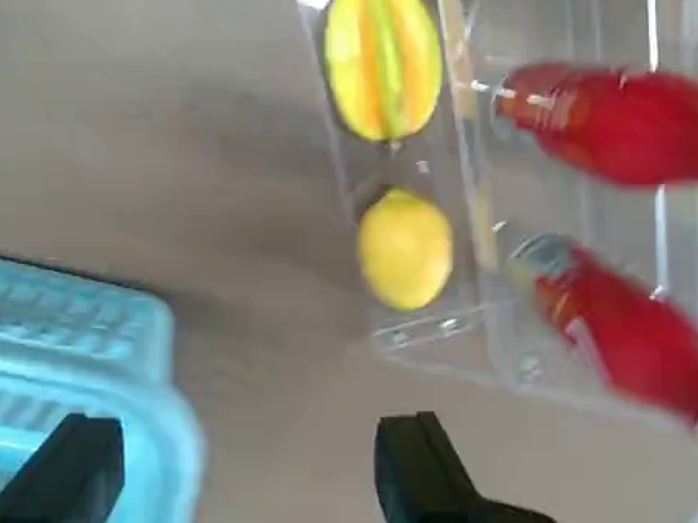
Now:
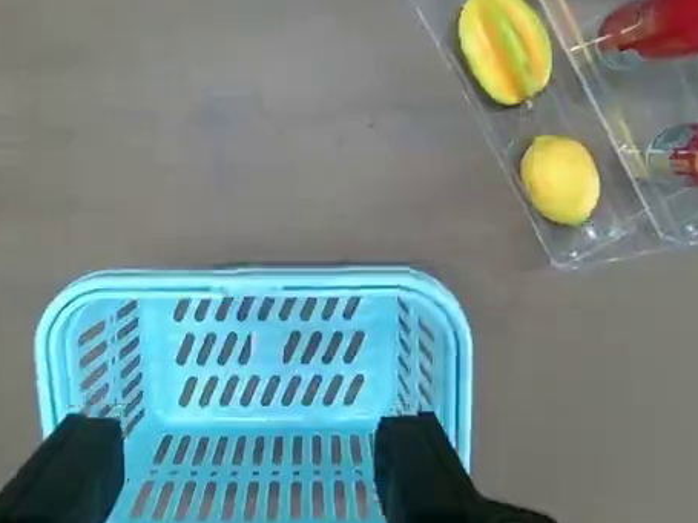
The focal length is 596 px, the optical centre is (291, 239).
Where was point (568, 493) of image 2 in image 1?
out of view
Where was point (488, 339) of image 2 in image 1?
[271, 405]
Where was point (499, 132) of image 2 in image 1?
[350, 165]
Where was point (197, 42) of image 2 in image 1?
out of view
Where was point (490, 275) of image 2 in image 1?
[292, 333]
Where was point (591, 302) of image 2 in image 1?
[401, 391]
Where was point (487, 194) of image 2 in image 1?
[314, 237]
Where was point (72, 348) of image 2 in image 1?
out of view
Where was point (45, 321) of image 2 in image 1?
out of view
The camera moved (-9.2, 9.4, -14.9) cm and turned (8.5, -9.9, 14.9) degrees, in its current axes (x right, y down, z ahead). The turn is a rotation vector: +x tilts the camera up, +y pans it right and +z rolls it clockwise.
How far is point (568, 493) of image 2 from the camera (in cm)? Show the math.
In image 1: out of view, so can't triangulate
Estimated depth ≈ 63.2 cm
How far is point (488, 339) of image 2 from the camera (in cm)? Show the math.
In image 1: (271, 405)
Lens distortion: small
Without the rotation = (271, 405) rotated by (-8.5, 9.9, -14.9) degrees = (434, 494)
Parallax in y = 494 − 339 = 155 px
Pixels from centre = 494 − 239 = 255 px
Depth = (focal length × move down − pixels from centre × move ahead) / parallax = (596 × 9.4 − 255 × (-14.9)) / 155 = (5602.4 − (-3799.5)) / 155 = 9401.9 / 155 = 60.7 cm
